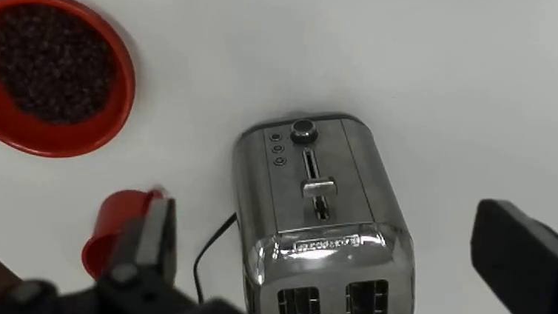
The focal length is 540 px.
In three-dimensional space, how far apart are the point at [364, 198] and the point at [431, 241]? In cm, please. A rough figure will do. 27
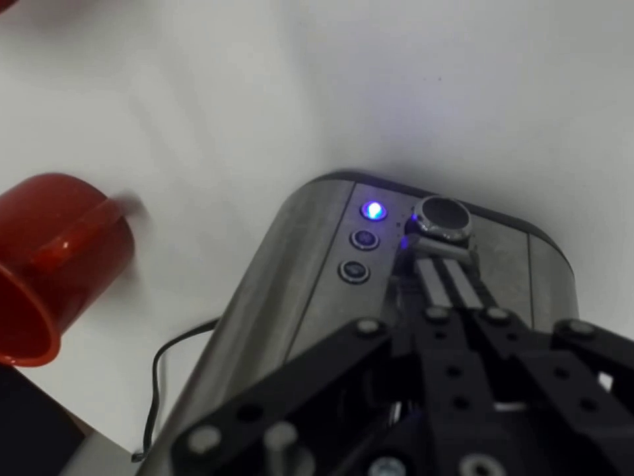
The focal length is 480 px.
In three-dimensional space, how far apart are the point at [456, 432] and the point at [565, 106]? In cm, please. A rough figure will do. 17
